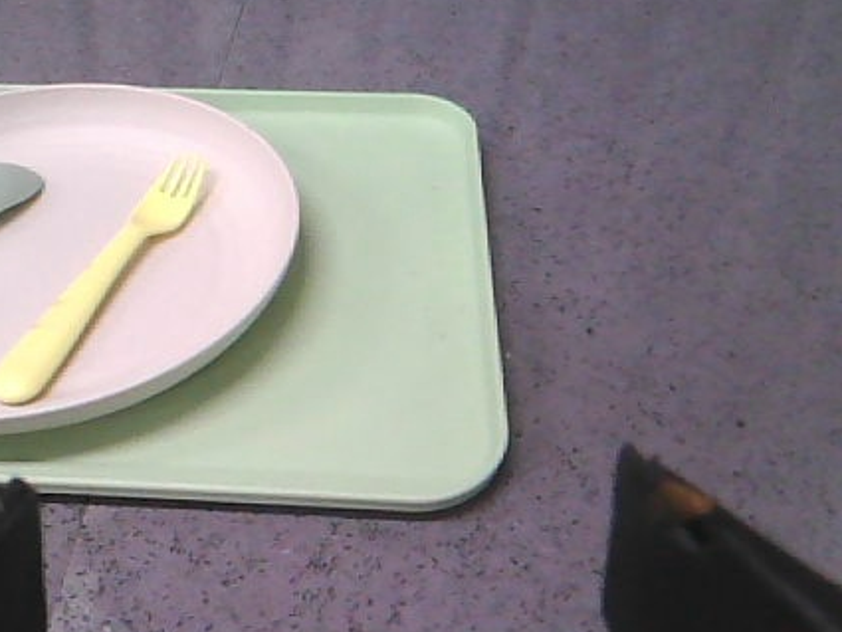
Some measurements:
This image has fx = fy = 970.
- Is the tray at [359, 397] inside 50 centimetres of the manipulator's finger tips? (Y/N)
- Y
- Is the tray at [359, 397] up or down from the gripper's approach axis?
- down
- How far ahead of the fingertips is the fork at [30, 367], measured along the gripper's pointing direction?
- around 24.5 centimetres
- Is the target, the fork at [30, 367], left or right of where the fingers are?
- left
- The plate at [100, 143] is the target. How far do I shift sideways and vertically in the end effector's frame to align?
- left by 10.7 centimetres and down by 3.8 centimetres
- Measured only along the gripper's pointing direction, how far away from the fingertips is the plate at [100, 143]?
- around 39.1 centimetres
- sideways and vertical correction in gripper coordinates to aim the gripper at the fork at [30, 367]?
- left by 10.9 centimetres and down by 9.4 centimetres
